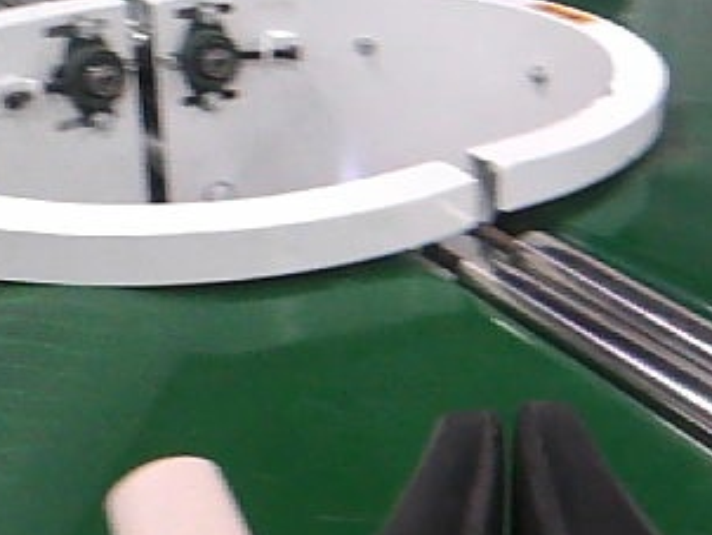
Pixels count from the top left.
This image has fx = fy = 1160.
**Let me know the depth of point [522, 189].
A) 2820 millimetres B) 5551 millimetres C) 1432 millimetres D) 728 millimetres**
D) 728 millimetres

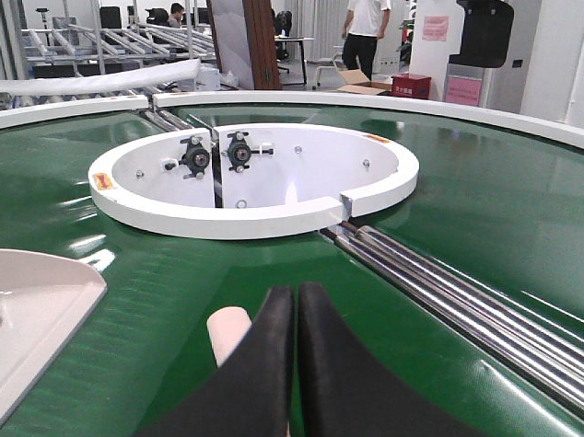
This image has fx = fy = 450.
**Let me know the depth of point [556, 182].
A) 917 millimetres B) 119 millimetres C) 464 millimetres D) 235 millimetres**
A) 917 millimetres

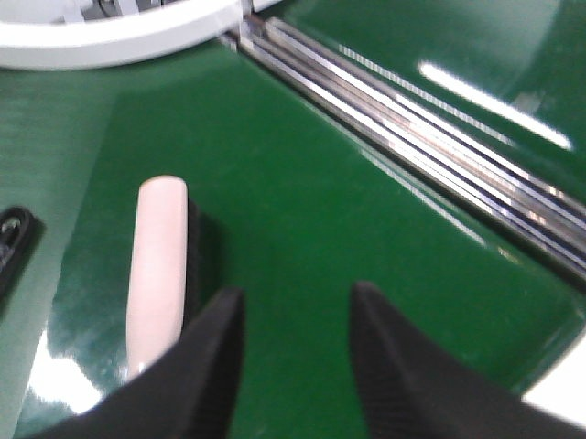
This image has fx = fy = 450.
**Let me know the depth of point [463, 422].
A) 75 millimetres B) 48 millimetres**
A) 75 millimetres

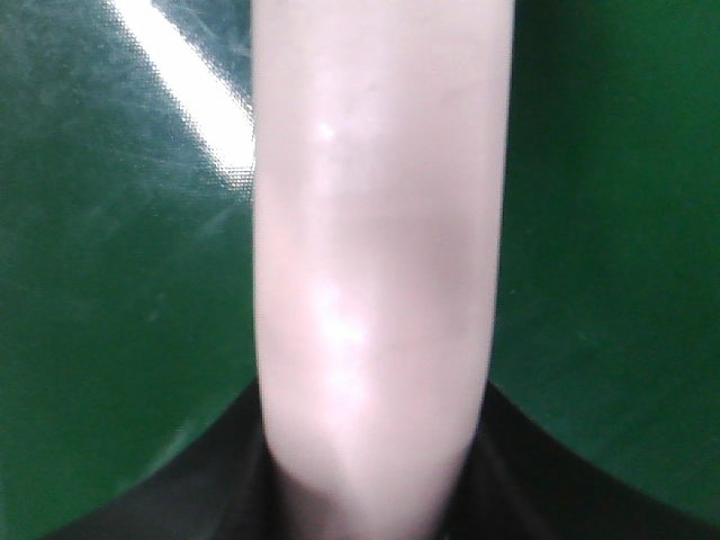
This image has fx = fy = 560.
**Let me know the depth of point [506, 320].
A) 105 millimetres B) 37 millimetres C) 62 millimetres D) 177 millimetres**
D) 177 millimetres

